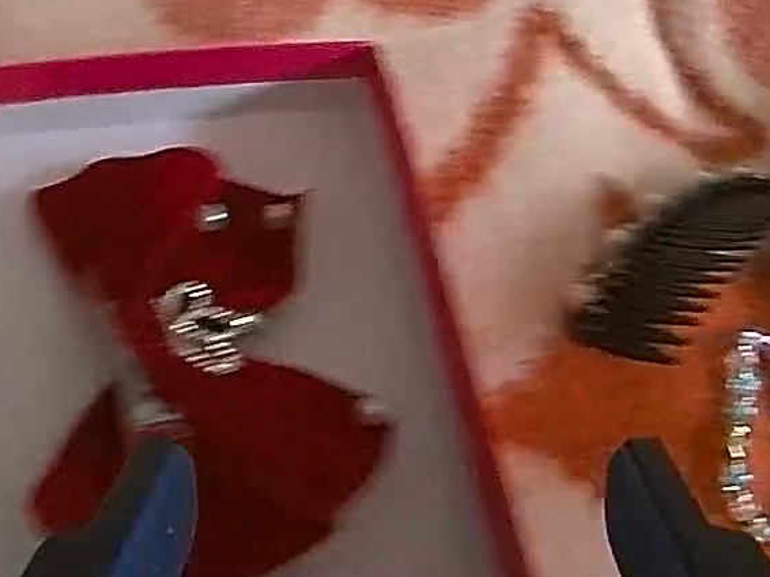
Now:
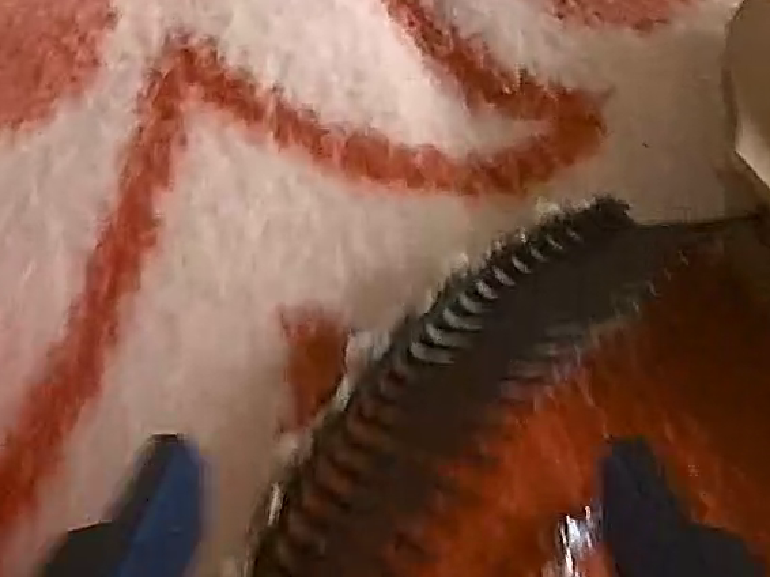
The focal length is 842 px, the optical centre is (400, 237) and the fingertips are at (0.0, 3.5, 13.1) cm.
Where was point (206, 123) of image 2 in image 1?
[556, 59]
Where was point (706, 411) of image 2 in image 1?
out of view
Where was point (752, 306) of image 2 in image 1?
out of view
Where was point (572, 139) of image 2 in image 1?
[750, 144]
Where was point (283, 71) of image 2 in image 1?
[600, 48]
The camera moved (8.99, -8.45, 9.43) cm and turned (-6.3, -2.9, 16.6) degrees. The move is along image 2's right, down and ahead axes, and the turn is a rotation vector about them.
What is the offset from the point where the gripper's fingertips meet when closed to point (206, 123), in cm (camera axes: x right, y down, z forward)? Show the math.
Same point in image 1: (556, 59)
Lens distortion: small
Without the rotation = (556, 59) rotated by (6.3, 2.9, -16.6) degrees = (532, -87)
Disparity in x = 532 − 206 = 326 px
Pixels from centre = 532 − 400 = 132 px
Depth = (focal length × move right − pixels from centre × move ahead) ÷ disparity = (842 × 8.99 − 132 × 9.43) ÷ 326 = (7569.58 − 1244.76) ÷ 326 = 6324.82 ÷ 326 = 19.4 cm
Right of the camera = (x − centre x) × depth ÷ focal length = (206 − 400) × 19.4 ÷ 842 = -4.5 cm
Down from the camera = (y − centre y) × depth ÷ focal length = (123 − 237) × 19.4 ÷ 842 = -2.6 cm
From the fingertips = (right, down, depth) − fingertips = (-4.5, -2.6, 19.4) − (0.0, 3.5, 13.1) = (-4.5, -6.1, 6.3) cm
Between the fingers? no
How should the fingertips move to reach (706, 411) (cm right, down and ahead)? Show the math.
Same point in image 1: out of view, so can't triangulate
Estimated depth ≈ 16.3 cm
Right of the camera ≈ 6.3 cm
Down from the camera ≈ 3.6 cm
From the fingertips = (right, down, depth) − fingertips = (6.3, 3.6, 16.3) − (0.0, 3.5, 13.1) = (6.3, 0.1, 3.2) cm
Between the fingers? no
